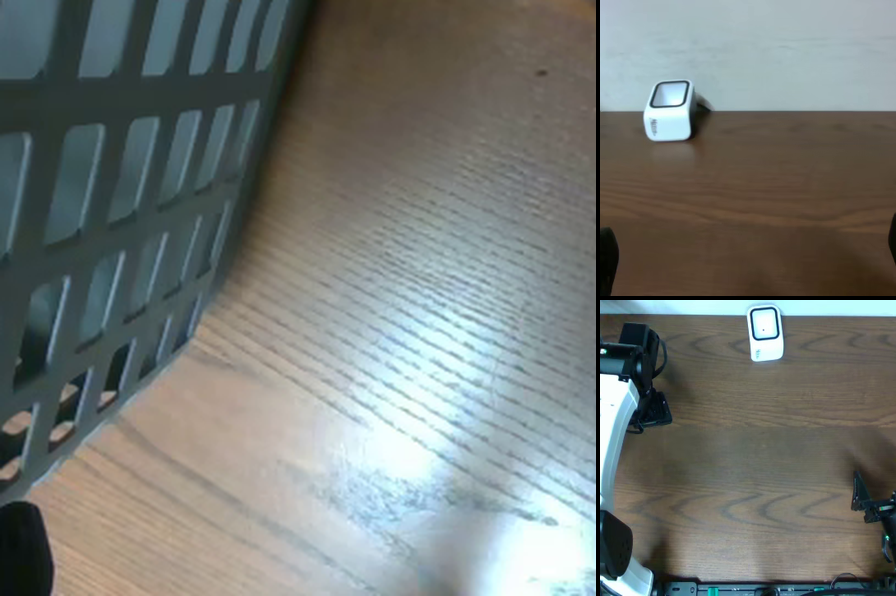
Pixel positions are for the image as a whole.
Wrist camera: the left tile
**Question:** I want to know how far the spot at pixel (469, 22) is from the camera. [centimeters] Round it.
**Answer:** Around 25cm

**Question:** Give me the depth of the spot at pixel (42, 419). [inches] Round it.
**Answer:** Around 8in

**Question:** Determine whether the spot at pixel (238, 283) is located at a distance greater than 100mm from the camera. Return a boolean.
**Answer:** True

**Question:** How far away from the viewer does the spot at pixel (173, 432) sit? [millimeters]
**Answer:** Around 351mm

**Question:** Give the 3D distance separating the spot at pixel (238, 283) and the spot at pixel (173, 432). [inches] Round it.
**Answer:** Around 3in

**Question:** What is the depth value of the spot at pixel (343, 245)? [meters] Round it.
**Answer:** Around 0.29m

